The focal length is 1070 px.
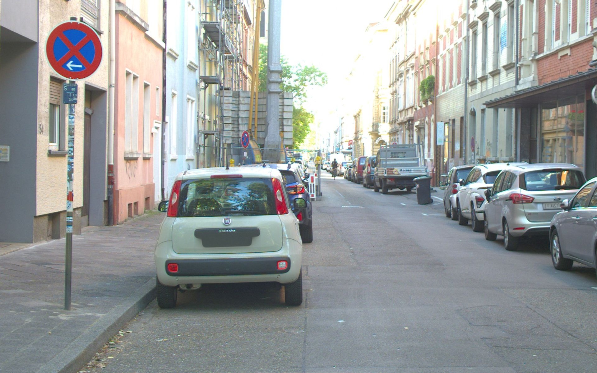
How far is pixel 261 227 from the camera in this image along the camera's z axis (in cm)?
1135

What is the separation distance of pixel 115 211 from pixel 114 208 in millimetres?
75

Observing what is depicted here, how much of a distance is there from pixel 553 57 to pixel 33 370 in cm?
2912

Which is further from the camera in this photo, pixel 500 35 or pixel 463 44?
pixel 463 44

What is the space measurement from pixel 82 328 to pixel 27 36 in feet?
25.0

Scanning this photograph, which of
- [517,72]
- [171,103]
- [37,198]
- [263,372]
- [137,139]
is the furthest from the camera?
[517,72]

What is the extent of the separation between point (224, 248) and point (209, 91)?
28.7 metres

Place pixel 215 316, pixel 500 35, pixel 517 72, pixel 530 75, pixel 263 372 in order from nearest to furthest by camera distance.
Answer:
1. pixel 263 372
2. pixel 215 316
3. pixel 530 75
4. pixel 517 72
5. pixel 500 35

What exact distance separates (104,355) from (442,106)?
183ft

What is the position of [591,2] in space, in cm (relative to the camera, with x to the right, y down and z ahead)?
(832, -506, 3005)

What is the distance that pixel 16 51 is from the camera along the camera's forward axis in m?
17.1

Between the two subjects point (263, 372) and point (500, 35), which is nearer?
point (263, 372)

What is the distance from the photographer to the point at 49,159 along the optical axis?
684 inches

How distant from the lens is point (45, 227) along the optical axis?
17.4 m

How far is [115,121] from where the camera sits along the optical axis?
2323 centimetres

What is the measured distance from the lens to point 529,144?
37.9 m

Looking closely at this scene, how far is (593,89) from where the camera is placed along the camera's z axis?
27520 mm

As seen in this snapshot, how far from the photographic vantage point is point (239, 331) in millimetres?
10240

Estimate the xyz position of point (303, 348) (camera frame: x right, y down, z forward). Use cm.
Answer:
(6, 143, 928)

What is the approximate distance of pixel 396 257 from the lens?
17.5 meters

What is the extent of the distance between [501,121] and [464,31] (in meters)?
12.6

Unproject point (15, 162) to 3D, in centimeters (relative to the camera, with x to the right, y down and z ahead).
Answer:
(-454, -32, 1719)
